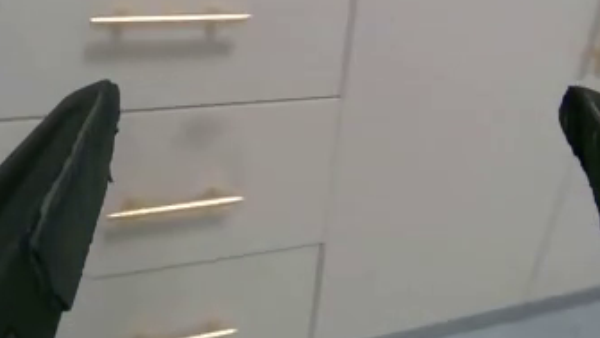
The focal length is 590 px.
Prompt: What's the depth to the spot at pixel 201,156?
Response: Around 719 mm.

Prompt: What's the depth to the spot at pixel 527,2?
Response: Around 760 mm.

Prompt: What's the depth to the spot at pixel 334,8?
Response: Around 672 mm.

